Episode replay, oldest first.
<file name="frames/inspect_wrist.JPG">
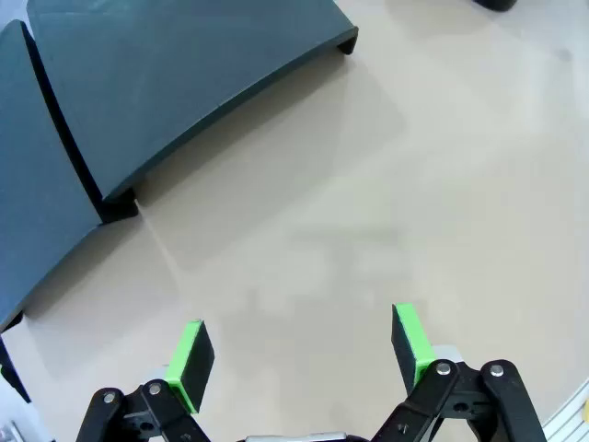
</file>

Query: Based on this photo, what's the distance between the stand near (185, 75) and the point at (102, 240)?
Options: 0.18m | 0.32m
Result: 0.18m
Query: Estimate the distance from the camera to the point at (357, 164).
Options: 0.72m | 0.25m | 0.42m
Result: 0.25m
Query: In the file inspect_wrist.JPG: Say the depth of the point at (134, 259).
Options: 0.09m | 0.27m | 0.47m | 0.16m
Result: 0.27m
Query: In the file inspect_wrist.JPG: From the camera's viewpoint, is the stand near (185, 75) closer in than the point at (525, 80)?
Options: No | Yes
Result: Yes
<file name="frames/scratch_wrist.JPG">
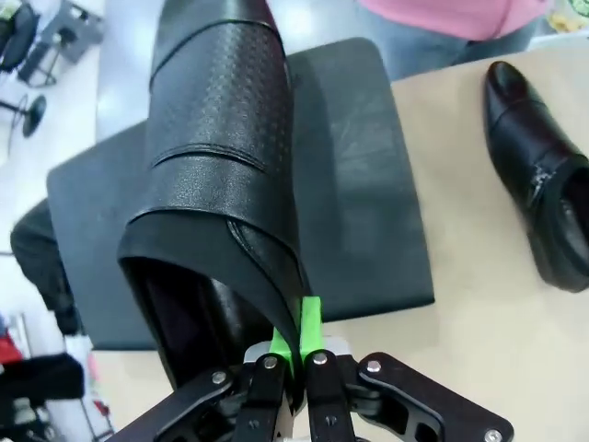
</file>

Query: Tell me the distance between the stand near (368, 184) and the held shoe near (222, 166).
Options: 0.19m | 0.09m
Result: 0.19m
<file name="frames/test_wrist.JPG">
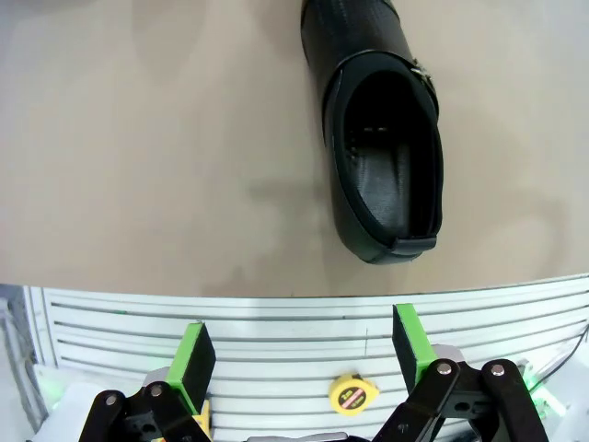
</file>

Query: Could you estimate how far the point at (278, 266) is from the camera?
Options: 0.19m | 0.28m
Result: 0.28m
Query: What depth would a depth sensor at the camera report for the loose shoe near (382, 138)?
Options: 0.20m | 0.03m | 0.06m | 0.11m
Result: 0.20m
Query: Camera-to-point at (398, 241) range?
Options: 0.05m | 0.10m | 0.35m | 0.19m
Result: 0.19m
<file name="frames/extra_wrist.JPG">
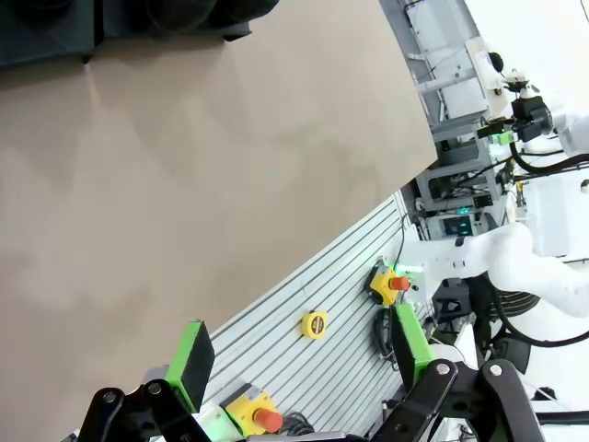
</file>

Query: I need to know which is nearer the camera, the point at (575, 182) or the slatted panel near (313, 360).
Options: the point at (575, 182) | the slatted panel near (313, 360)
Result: the slatted panel near (313, 360)
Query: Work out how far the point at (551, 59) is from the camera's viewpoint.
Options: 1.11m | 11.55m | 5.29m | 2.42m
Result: 2.42m
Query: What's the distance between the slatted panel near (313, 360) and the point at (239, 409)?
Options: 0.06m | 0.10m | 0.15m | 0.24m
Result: 0.24m
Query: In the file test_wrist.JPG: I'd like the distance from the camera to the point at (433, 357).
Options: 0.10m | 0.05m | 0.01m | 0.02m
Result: 0.10m
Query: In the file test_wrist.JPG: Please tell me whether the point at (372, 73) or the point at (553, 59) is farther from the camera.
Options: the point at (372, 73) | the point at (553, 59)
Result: the point at (553, 59)
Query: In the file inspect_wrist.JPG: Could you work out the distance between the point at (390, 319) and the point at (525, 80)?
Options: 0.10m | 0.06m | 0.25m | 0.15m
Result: 0.25m
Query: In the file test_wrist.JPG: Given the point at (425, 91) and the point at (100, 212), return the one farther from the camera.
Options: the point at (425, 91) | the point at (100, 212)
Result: the point at (100, 212)
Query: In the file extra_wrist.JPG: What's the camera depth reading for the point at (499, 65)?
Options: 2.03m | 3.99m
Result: 2.03m
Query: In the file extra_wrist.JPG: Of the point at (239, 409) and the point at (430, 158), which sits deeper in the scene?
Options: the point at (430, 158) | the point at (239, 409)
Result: the point at (430, 158)
